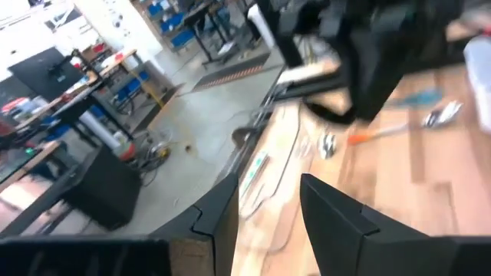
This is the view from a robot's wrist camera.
how far is the spoon near (440, 117) off the gripper centerline, left or right? Give it in mm.
right: 296mm

Give me the depth of the spoon near (440, 117). Give it in mm.
391mm

